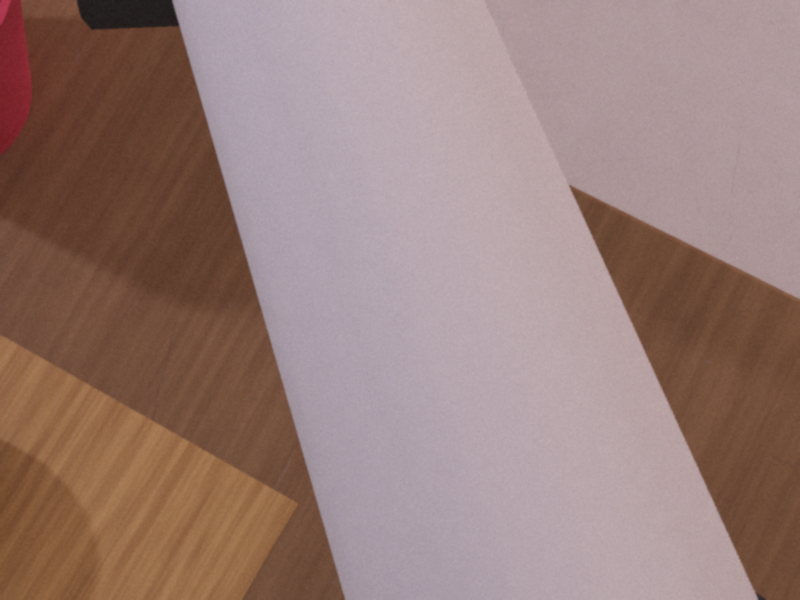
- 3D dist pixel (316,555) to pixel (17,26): 8.4 inches
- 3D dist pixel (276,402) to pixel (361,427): 13.4 inches
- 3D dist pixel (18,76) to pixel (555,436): 15.5 inches
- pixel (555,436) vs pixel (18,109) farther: pixel (18,109)
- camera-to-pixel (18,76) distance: 30.5 inches
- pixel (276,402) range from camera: 31.2 inches
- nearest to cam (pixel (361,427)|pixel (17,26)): pixel (361,427)
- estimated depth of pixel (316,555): 30.6 inches
